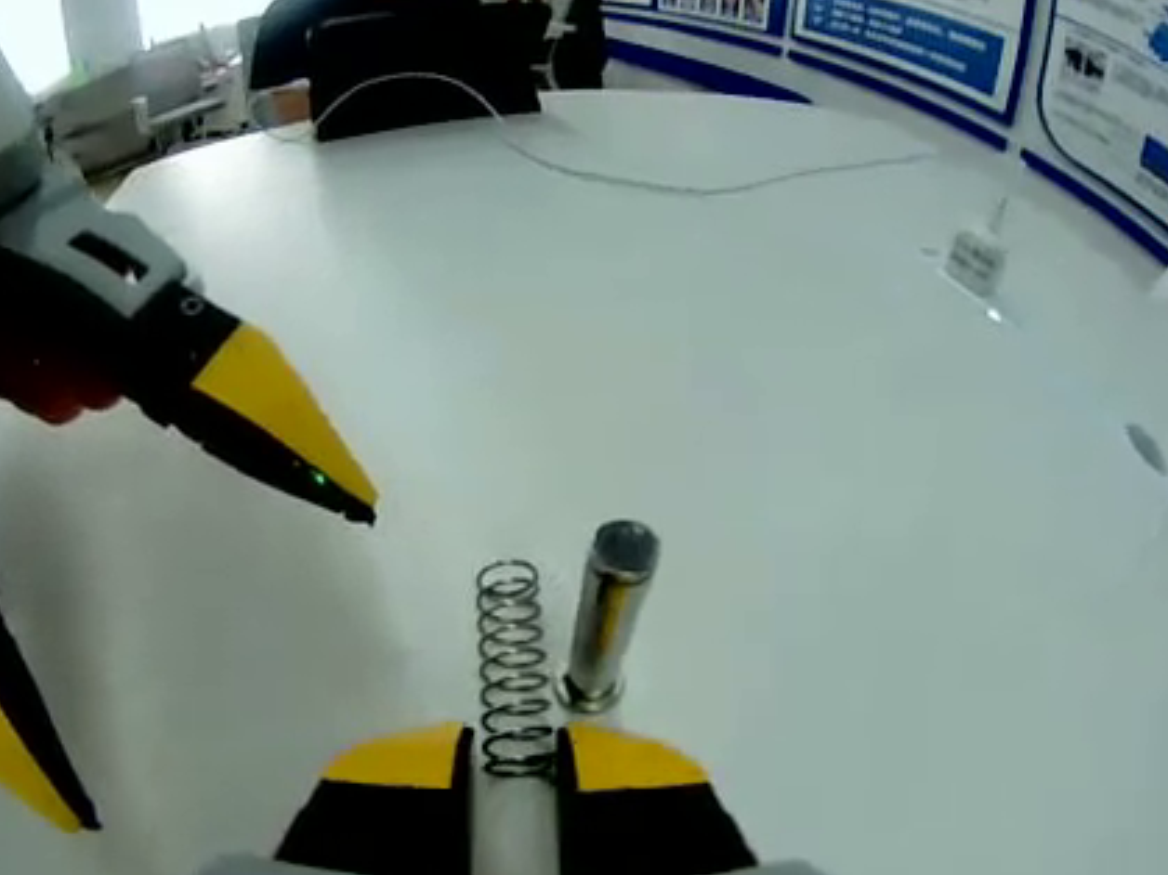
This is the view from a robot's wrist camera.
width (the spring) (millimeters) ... 17
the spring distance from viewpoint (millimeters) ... 139
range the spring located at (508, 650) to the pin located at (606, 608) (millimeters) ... 50
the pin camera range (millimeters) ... 97
